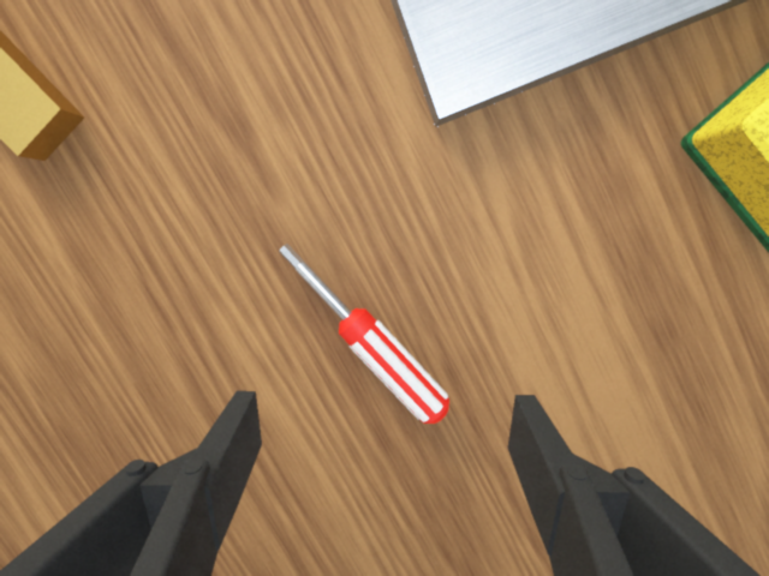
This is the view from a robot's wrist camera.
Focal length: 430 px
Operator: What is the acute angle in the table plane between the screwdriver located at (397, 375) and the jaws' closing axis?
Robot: approx. 47°
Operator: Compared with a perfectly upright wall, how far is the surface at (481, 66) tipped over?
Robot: approx. 90°
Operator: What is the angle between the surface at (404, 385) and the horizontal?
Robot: approx. 8°
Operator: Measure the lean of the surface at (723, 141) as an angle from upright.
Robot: approx. 0°
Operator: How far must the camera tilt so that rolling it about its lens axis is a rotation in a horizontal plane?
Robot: approx. 9°
